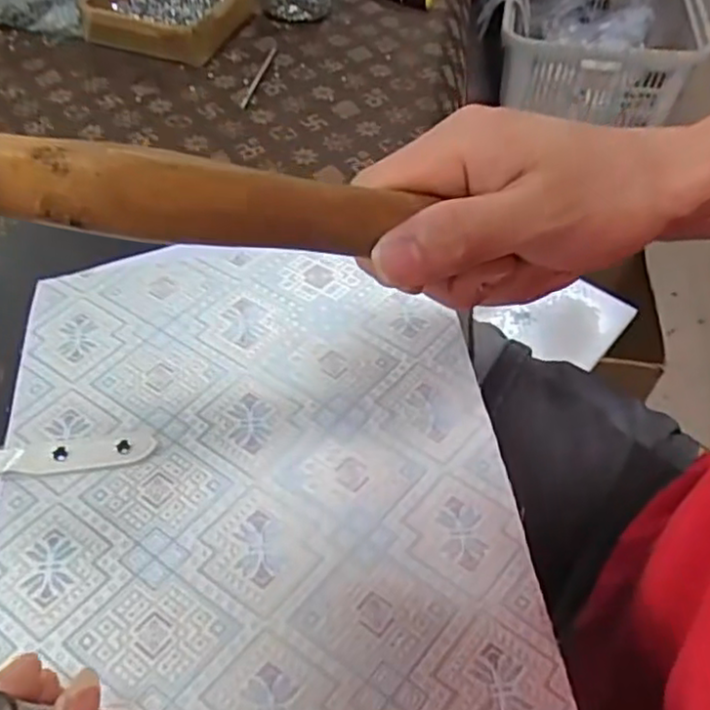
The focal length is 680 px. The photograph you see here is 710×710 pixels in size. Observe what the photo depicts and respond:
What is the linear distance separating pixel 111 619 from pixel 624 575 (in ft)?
1.018

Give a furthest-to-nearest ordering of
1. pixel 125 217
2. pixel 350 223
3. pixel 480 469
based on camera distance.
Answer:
1. pixel 480 469
2. pixel 350 223
3. pixel 125 217

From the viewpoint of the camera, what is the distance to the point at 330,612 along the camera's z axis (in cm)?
31.7

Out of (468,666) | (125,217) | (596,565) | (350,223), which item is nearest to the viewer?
(125,217)

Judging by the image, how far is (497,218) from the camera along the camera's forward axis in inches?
9.02

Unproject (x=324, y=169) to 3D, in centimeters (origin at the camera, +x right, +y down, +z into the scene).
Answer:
(-2.4, -14.8, 53.6)

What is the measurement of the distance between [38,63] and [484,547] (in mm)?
573

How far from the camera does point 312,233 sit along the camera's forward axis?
0.722 ft

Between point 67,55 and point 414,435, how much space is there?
50.4 centimetres

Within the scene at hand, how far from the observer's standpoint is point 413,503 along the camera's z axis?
0.354 metres

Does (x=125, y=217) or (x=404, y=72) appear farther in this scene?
(x=404, y=72)

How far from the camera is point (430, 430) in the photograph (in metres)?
0.382

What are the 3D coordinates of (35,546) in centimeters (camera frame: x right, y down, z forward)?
(-15.8, 9.4, 33.1)

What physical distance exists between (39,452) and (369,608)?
0.194m

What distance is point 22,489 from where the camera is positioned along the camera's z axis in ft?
1.144

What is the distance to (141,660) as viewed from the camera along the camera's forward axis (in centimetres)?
30.0

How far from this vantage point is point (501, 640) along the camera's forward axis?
31.8 cm

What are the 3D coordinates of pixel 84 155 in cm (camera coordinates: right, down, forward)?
(-7.0, -5.1, 17.2)

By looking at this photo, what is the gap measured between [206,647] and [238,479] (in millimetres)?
84

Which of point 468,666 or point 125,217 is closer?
point 125,217

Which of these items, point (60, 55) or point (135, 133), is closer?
point (135, 133)

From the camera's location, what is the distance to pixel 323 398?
1.270ft

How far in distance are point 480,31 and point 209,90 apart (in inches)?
55.24
